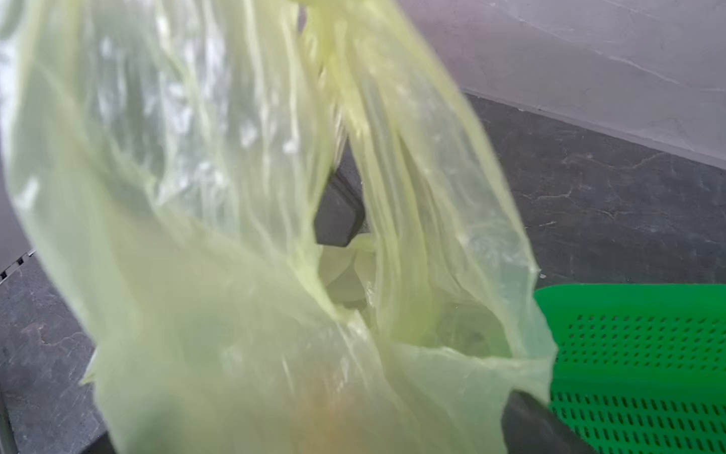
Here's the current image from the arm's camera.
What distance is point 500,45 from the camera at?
46.6 cm.

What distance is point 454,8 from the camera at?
47.0 cm.

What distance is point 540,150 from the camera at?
44.0 cm.

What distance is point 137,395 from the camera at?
7.4 cm.

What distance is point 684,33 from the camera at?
34.6 cm.

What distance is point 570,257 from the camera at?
36.5 cm.

